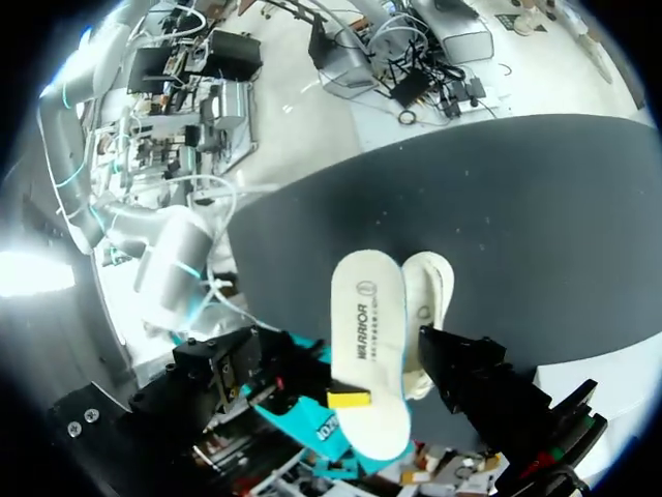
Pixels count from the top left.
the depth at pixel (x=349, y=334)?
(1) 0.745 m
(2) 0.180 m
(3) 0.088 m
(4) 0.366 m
(2)
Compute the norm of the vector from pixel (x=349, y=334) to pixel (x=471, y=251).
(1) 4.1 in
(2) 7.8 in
(2)
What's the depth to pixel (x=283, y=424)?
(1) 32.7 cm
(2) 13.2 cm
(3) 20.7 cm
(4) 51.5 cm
(4)
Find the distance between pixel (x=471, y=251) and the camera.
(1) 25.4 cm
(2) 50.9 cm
(1)
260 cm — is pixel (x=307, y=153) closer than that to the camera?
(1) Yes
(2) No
(1)
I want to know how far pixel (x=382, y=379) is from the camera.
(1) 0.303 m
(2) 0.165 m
(2)
